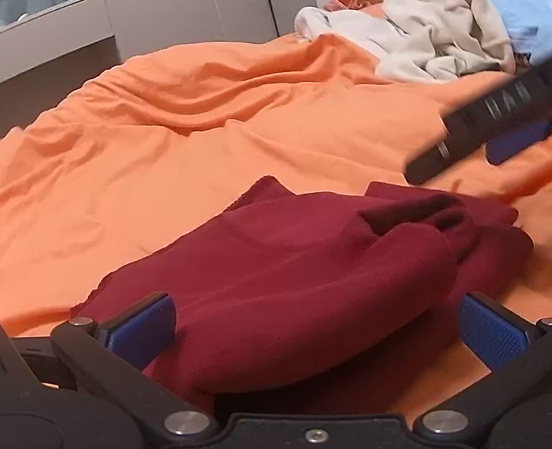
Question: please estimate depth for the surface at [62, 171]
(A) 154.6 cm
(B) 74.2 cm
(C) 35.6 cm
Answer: B

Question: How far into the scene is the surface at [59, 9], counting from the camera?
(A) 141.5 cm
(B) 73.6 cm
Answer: A

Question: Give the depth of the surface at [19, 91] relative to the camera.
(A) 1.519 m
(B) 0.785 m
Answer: A

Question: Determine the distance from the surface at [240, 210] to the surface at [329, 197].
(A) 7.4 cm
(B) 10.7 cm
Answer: A

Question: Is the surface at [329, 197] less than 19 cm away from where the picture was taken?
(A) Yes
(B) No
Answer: B

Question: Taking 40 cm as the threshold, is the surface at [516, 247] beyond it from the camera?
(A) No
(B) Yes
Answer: A

